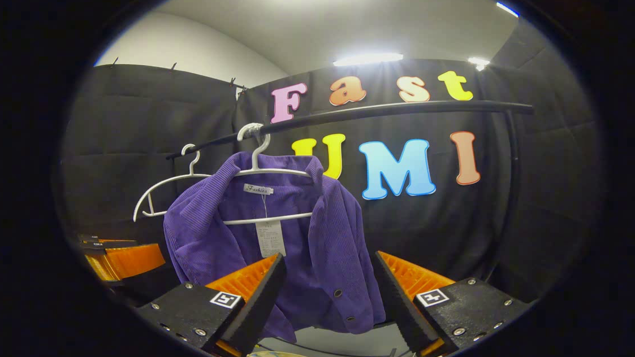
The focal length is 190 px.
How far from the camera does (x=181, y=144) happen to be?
98.9 centimetres

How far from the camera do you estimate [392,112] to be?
0.211 meters

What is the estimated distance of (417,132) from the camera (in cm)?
82.1

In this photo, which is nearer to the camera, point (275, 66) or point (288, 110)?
point (288, 110)

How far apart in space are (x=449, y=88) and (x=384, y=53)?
2.141 m

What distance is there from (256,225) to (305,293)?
0.212m

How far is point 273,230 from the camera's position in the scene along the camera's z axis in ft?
1.086

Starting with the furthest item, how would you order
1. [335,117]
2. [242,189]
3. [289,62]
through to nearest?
[289,62] → [242,189] → [335,117]

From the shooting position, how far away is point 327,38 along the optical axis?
6.078 feet

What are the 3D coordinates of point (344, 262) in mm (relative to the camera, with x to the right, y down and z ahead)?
(46, 174, 295)

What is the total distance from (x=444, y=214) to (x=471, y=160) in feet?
1.168

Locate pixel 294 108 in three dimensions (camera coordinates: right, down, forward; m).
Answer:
(-0.159, -0.533, 1.137)

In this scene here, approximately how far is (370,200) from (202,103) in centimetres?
140.7

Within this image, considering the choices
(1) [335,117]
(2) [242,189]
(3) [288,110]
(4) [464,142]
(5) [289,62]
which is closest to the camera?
(1) [335,117]

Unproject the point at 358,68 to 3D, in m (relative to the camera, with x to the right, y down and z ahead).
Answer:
(0.260, -0.838, 0.981)

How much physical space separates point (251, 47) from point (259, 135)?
2927mm

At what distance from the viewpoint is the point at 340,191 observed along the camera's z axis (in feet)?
1.047

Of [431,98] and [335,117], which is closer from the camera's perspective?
[335,117]

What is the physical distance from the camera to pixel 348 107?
99.0 centimetres

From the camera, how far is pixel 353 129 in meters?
0.965

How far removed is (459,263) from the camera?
703mm

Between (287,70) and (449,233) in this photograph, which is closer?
(449,233)

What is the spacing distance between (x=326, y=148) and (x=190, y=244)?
0.908 metres
